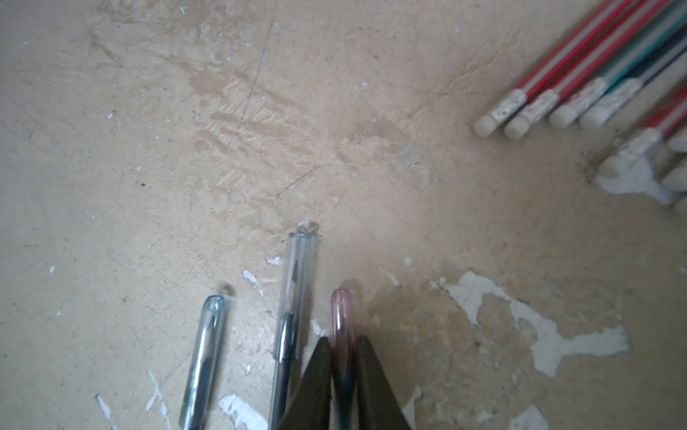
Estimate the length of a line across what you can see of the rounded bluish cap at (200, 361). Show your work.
Physical size ~ 1.0 cm
Edges: (191, 360), (216, 365)
Apparent size = sqrt((216 - 191)**2 + (365 - 360)**2) = 25 px
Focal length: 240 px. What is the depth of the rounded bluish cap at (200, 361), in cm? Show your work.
Depth = focal length * physical size / apparent size = 240 * 1.0 / 25 = 9.6 cm
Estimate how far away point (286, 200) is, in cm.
10.7
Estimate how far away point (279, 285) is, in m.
0.104
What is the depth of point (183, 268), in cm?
11.0
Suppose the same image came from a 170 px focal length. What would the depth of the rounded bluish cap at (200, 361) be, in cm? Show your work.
Depth = focal length * physical size / apparent size = 170 * 1.0 / 25 = 6.8 cm
